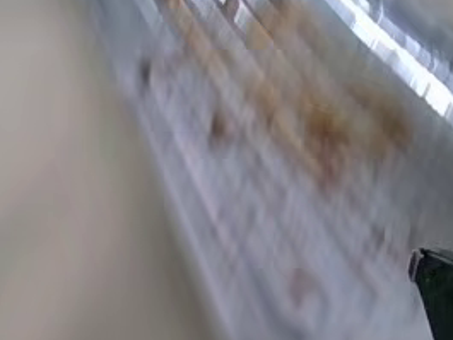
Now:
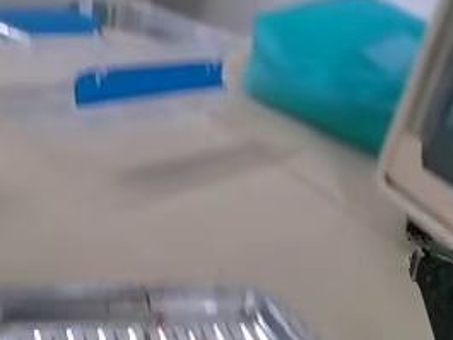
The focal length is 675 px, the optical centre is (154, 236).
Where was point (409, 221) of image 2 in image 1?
out of view
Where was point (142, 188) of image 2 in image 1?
out of view
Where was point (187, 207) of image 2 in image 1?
out of view
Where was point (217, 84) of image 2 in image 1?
out of view
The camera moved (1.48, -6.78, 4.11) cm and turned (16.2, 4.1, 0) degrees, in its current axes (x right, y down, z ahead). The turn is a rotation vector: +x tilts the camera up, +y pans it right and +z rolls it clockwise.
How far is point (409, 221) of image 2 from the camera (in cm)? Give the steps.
Match in image 1: out of view, so can't triangulate
Depth ≈ 43.3 cm
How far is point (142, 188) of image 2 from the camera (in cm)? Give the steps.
Match in image 1: out of view, so can't triangulate
Depth ≈ 41.3 cm
